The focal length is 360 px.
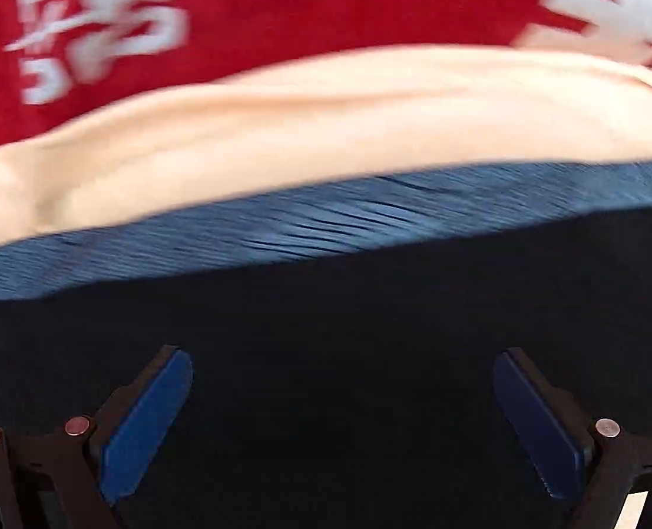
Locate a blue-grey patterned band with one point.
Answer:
(337, 208)

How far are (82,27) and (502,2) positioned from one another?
215 millimetres

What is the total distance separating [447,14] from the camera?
15.1 cm

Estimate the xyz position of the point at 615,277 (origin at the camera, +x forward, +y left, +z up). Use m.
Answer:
(0.184, -0.188, -0.011)

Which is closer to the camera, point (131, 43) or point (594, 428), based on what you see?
point (594, 428)

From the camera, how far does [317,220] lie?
0.649 ft

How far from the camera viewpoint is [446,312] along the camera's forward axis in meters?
0.185

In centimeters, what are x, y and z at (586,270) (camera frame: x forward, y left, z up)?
(18.8, -16.3, -0.6)

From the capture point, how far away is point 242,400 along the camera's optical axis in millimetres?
173

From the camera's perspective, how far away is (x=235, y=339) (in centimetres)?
18.4

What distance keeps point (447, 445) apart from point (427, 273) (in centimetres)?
9.2

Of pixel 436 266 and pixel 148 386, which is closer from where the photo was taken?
pixel 148 386

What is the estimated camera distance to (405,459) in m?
0.157

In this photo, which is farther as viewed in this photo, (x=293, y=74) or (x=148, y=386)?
(x=293, y=74)

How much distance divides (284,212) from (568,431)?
0.168 metres

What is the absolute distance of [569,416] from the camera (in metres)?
0.073

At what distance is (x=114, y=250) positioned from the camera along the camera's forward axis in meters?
0.195

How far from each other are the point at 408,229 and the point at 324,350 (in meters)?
0.080

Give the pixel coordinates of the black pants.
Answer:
[337,313]

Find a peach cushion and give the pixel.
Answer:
(337, 119)
